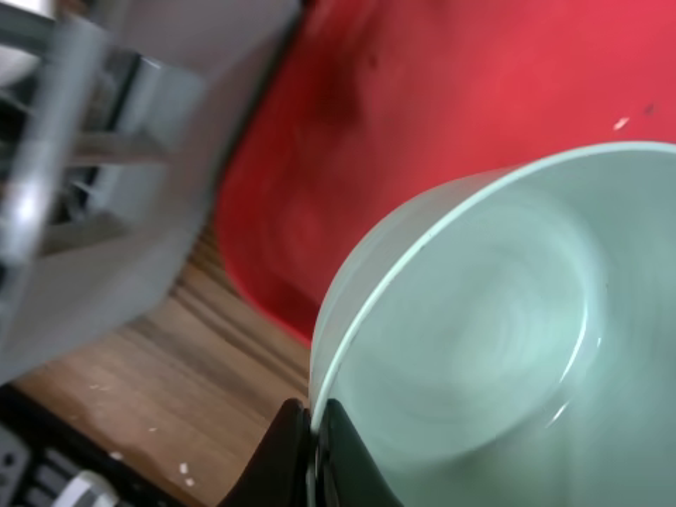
Find the depth of the pale green bowl near (541, 324). -> 5.6 inches
Estimate the real-world distance between the point at (447, 35) and the pale green bowl near (541, 324). -> 4.4 inches
I want to know how far the point at (233, 199) is from the camera. -> 7.6 inches
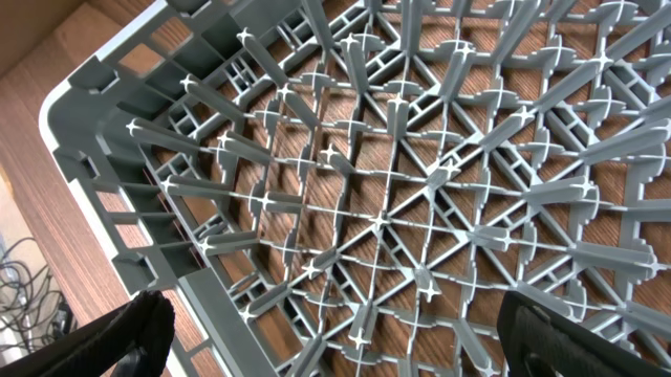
Find the depth of the dishwasher rack near (379, 157). -> 11.9 inches
Estimate the real-world distance between the dishwasher rack near (379, 157) and the point at (404, 261). -> 3.6 inches
I want to know how far the point at (404, 261) is from the camera. -> 11.2 inches
